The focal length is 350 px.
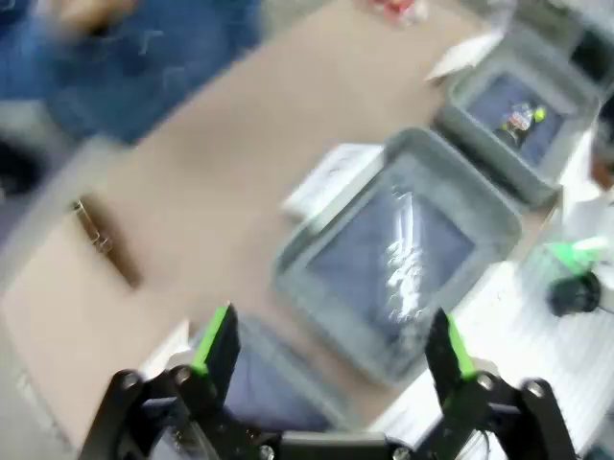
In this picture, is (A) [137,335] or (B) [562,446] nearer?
(B) [562,446]

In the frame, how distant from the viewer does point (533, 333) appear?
464 millimetres

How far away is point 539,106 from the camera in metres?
0.543

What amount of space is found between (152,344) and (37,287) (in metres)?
0.261

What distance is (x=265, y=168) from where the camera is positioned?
1.705 feet

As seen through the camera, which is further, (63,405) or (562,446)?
(63,405)

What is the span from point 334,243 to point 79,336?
43.1cm

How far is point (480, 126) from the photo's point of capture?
46.1cm

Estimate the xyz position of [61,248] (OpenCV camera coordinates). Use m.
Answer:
(-0.435, 0.002, 0.488)

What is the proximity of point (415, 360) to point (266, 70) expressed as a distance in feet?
1.775

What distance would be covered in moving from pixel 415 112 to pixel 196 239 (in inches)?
16.55

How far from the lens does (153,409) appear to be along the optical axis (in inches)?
3.48

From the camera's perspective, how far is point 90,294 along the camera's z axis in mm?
470

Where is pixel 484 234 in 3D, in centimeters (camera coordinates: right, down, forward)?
(25.8, -2.0, 47.9)

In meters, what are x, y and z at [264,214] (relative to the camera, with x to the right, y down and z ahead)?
(-0.073, -0.049, 0.502)

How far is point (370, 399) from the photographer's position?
0.439 metres

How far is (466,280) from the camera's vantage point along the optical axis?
464 millimetres

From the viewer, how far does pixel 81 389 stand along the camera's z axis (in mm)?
434

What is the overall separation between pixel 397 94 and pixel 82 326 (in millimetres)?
664

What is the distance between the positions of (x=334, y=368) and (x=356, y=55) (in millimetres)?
552

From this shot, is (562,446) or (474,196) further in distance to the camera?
(474,196)
